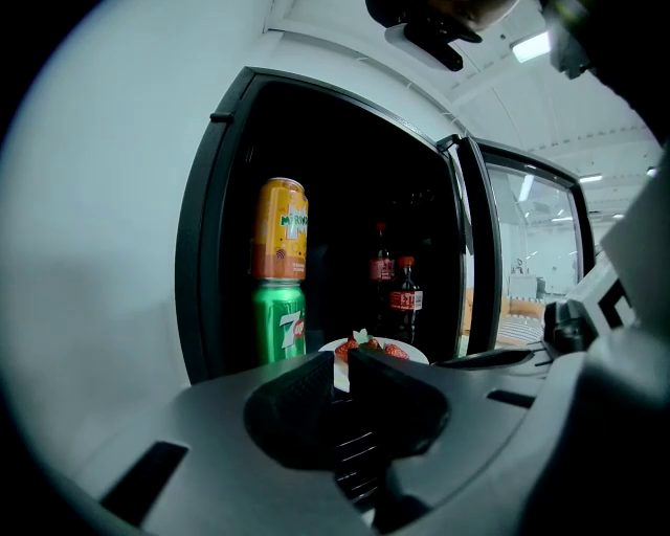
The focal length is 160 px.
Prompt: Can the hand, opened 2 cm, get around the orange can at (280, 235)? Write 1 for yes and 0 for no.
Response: 0

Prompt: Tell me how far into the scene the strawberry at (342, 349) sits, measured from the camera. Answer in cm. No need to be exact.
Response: 20

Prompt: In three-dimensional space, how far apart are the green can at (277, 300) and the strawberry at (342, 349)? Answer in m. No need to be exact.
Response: 0.12

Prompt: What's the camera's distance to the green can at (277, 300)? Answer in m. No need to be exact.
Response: 0.14

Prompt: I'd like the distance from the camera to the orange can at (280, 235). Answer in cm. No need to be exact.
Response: 14

